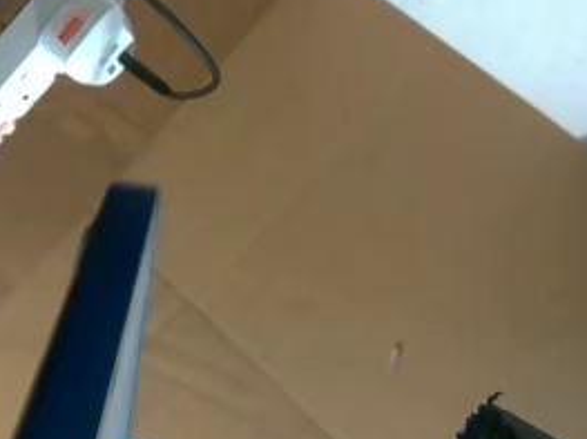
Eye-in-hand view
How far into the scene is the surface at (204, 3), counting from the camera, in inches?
Approx. 26.5 in.
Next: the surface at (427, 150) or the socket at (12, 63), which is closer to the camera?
The socket at (12, 63).
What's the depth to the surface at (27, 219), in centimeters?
Approx. 70.0 cm.
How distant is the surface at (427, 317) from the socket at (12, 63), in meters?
Approx. 0.541 m.
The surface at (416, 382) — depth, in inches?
Approx. 31.7 in.
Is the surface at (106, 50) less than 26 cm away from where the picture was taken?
No.
